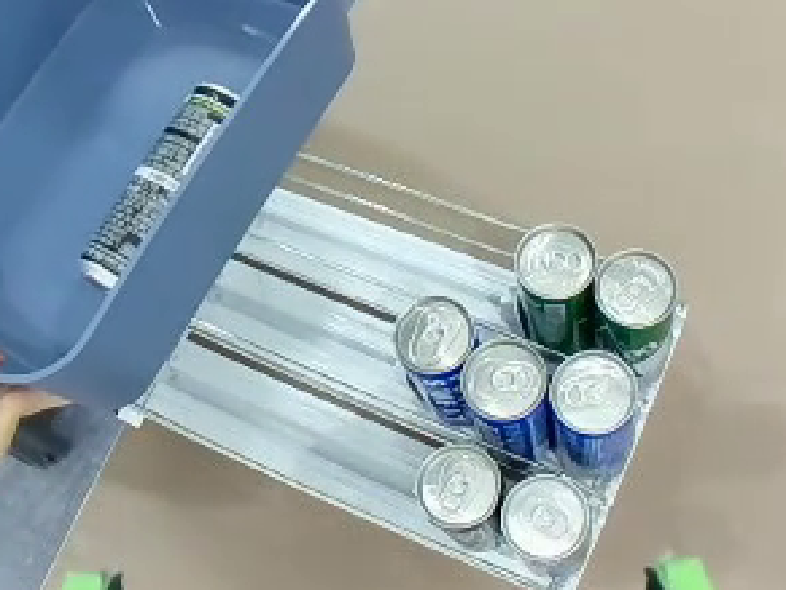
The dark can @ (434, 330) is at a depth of 23.4 inches.
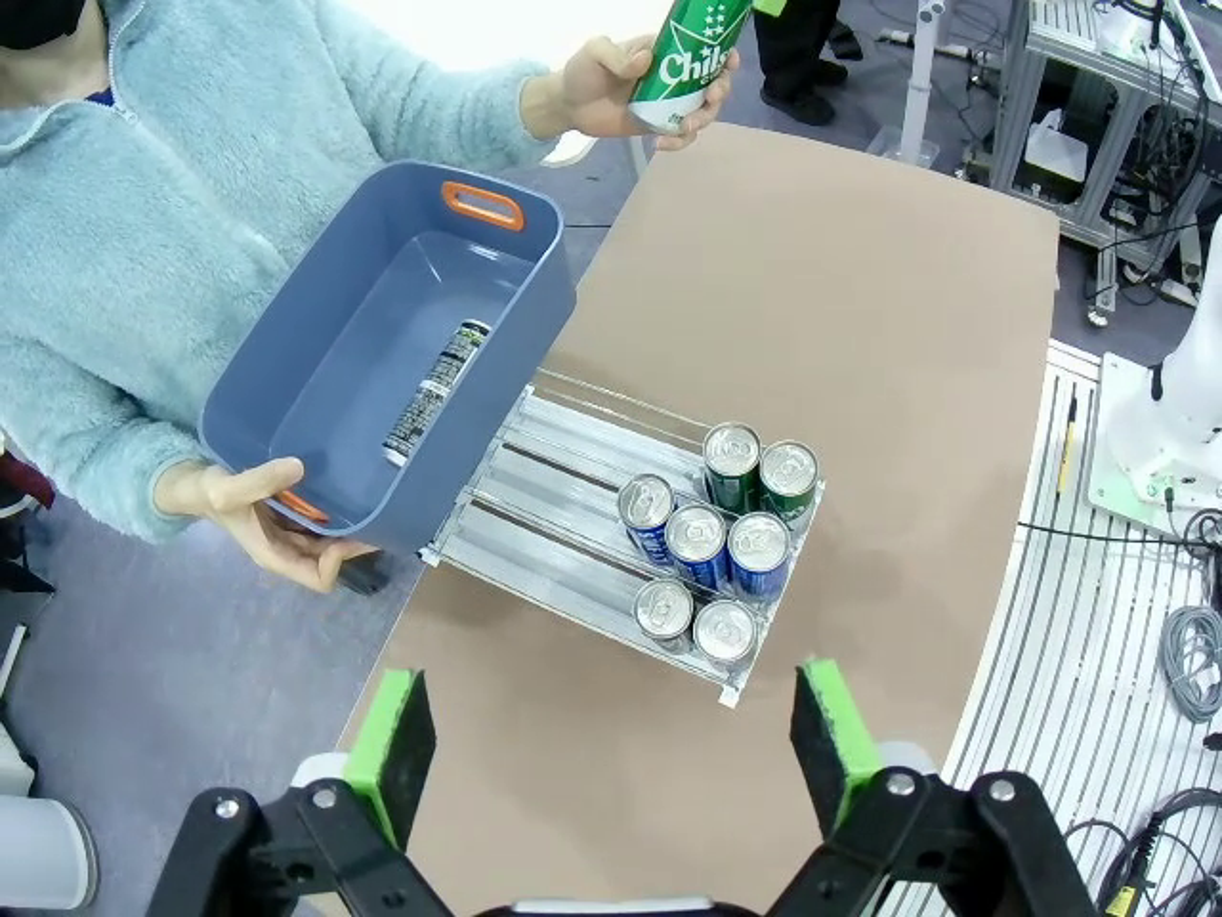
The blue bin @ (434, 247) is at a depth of 23.1 inches.
